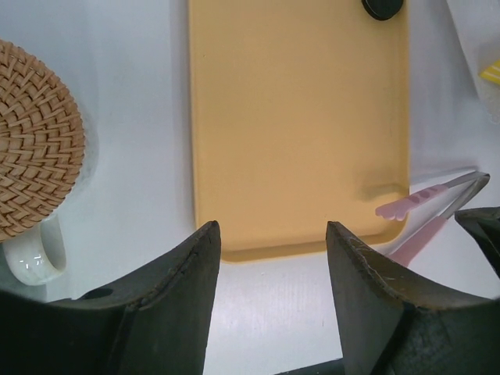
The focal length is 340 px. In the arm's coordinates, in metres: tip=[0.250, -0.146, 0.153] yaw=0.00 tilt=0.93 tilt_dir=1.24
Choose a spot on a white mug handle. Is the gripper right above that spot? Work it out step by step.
White mug handle: pixel (34, 251)
Where the gripper would land: (206, 207)
Error right in the picture: about -0.105 m
Error up in the picture: about -0.015 m
Picture right, in the arm's axes = (cos(yaw), sin(yaw)) = (cos(0.00), sin(0.00)) = (1.000, 0.000)
Picture up, in the arm's axes = (-sin(yaw), cos(yaw)) = (0.000, 1.000)
Move = error right * picture right + error up * picture up = -0.105 * (1.000, 0.000) + (-0.015) * (0.000, 1.000) = (-0.105, -0.015) m
Target = tip + move = (0.250, -0.146) + (-0.105, -0.015) = (0.145, -0.161) m
Length of the move = sqrt((-0.105)^2 + (-0.015)^2) = 0.106 m
Lined up (within 0.02 m)? 0.106 >= 0.02, so no
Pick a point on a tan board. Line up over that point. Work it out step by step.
Tan board: pixel (298, 64)
Where the gripper would land: (206, 207)
Error right in the picture: about 0.085 m
Error up in the picture: about 0.130 m
Picture right, in the arm's axes = (cos(yaw), sin(yaw)) = (cos(0.00), sin(0.00)) = (1.000, 0.000)
Picture up, in the arm's axes = (-sin(yaw), cos(yaw)) = (0.000, 1.000)
Move = error right * picture right + error up * picture up = 0.085 * (1.000, 0.000) + 0.130 * (0.000, 1.000) = (0.085, 0.130) m
Target = tip + move = (0.250, -0.146) + (0.085, 0.130) = (0.335, -0.016) m
Length of the move = sqrt(0.085^2 + 0.130^2) = 0.155 m
Lined up to begin with (within 0.02 m)? 0.155 >= 0.02, so no
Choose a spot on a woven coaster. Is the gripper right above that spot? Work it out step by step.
Woven coaster: pixel (13, 132)
Where the gripper would land: (206, 207)
Error right in the picture: about -0.109 m
Error up in the picture: about 0.044 m
Picture right, in the arm's axes = (cos(yaw), sin(yaw)) = (cos(0.00), sin(0.00)) = (1.000, 0.000)
Picture up, in the arm's axes = (-sin(yaw), cos(yaw)) = (0.000, 1.000)
Move = error right * picture right + error up * picture up = -0.109 * (1.000, 0.000) + 0.044 * (0.000, 1.000) = (-0.109, 0.044) m
Target = tip + move = (0.250, -0.146) + (-0.109, 0.044) = (0.141, -0.102) m
Length of the move = sqrt((-0.109)^2 + 0.044^2) = 0.118 m
Lined up (within 0.02 m)? 0.118 >= 0.02, so no
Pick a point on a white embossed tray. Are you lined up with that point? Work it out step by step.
White embossed tray: pixel (490, 21)
Where the gripper would land: (206, 207)
Error right in the picture: about 0.343 m
Error up in the picture: about 0.216 m
Picture right, in the arm's axes = (cos(yaw), sin(yaw)) = (cos(0.00), sin(0.00)) = (1.000, 0.000)
Picture up, in the arm's axes = (-sin(yaw), cos(yaw)) = (0.000, 1.000)
Move = error right * picture right + error up * picture up = 0.343 * (1.000, 0.000) + 0.216 * (0.000, 1.000) = (0.343, 0.216) m
Target = tip + move = (0.250, -0.146) + (0.343, 0.216) = (0.593, 0.070) m
Length of the move = sqrt(0.343^2 + 0.216^2) = 0.405 m
Lined up (within 0.02 m)? 0.405 >= 0.02, so no
